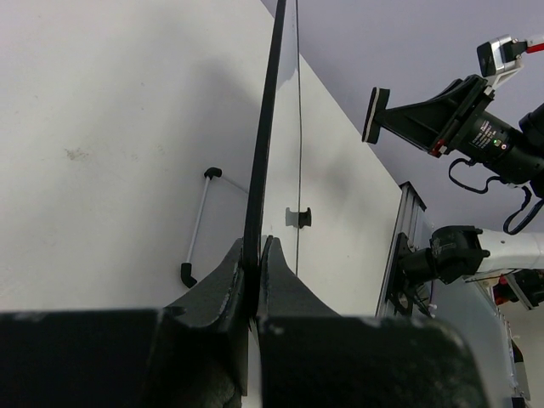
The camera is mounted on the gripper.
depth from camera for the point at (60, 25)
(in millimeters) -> 359 mm.
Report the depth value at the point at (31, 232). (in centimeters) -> The point at (31, 232) sits about 26.2 cm away.
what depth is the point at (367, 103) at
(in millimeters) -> I'd estimate 830 mm.
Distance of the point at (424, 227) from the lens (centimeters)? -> Approximately 86.7 cm.
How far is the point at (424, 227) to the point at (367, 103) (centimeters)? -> approx 35.2 cm
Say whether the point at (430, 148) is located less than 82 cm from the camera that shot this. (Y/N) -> Y.
